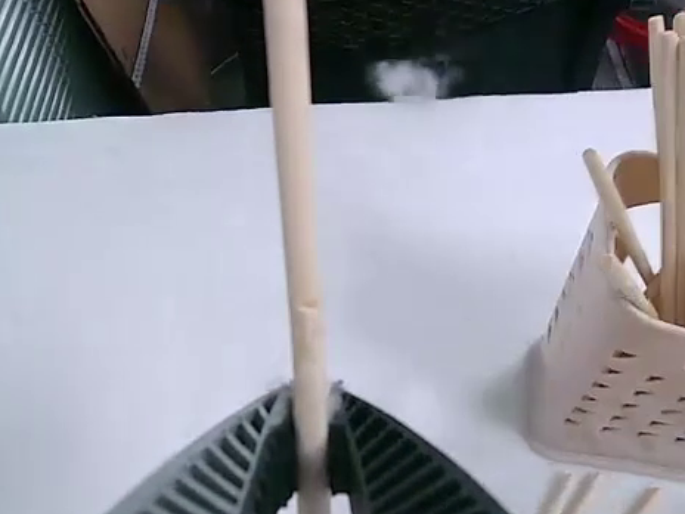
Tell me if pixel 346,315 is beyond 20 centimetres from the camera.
yes
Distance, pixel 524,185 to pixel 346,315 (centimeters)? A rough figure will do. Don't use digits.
fifteen centimetres
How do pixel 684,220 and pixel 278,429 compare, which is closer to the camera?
pixel 278,429
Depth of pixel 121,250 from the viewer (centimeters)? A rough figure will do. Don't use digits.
forty-four centimetres
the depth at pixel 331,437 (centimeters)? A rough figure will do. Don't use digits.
twelve centimetres
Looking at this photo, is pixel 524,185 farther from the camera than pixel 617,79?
no
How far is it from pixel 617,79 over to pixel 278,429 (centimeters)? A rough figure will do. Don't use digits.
one hundred fifty-four centimetres
